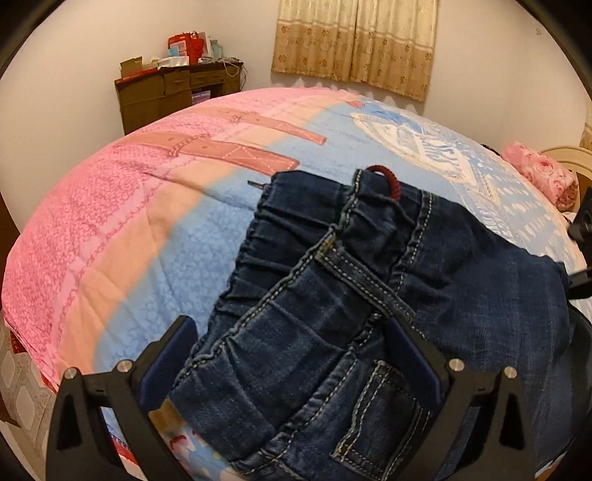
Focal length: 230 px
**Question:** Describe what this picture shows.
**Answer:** Black grippers are at a bundle of dark blue denim on a bed with a colorful pink, orange and blue cover, with a wooden cabinet and beige curtains in the background.

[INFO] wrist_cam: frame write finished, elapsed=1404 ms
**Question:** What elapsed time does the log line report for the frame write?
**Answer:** The log line reports an elapsed time of 1404 ms.

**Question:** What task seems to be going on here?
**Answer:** Handling or folding a garment

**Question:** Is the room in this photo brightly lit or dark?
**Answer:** The room is fairly bright and the scene is easy to see.

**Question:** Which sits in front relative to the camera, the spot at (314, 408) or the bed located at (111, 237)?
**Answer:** The spot at (314, 408)

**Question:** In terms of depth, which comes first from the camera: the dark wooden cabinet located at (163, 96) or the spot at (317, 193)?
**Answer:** The spot at (317, 193)

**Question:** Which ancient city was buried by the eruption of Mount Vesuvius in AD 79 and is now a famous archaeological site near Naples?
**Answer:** Pompeii was buried by that eruption.

